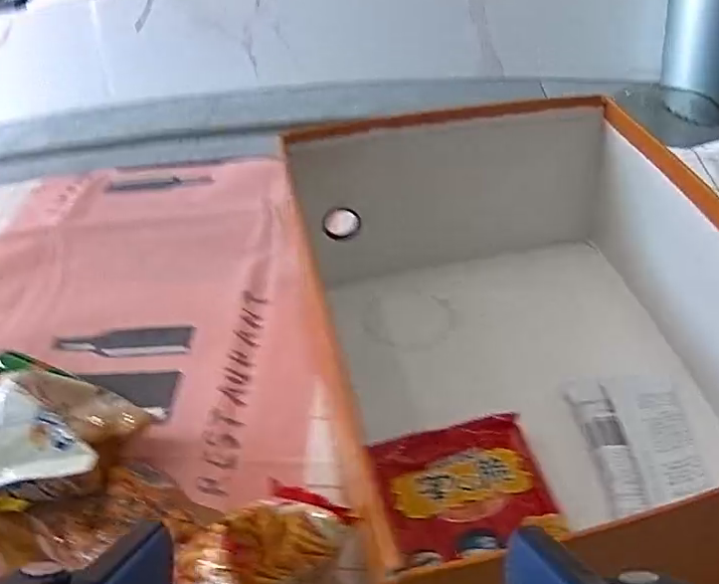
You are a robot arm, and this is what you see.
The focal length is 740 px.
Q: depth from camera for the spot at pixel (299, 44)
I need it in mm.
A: 1739 millimetres
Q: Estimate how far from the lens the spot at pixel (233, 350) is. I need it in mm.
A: 456 millimetres
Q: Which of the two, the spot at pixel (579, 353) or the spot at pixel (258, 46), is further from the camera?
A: The spot at pixel (258, 46)
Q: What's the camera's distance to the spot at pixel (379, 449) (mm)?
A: 366 millimetres
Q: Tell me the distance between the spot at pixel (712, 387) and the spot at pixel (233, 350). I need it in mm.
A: 287 millimetres
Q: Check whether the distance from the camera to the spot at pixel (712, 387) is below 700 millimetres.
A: Yes
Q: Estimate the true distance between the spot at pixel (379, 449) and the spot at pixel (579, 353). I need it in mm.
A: 144 millimetres
